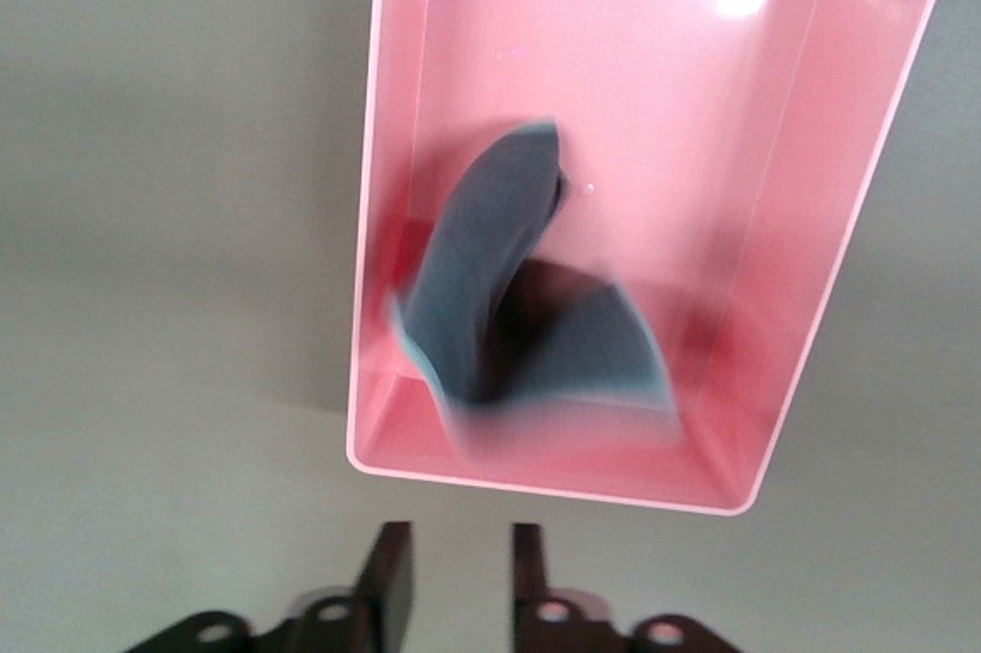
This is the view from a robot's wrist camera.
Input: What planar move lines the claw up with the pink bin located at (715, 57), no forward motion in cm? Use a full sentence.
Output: The planar move that aligns the end effector with the pink bin is 13.3 centimetres to the right and 18.8 centimetres up.
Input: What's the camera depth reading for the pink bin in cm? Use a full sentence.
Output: The z-distance from the camera to the pink bin is 38.2 centimetres.
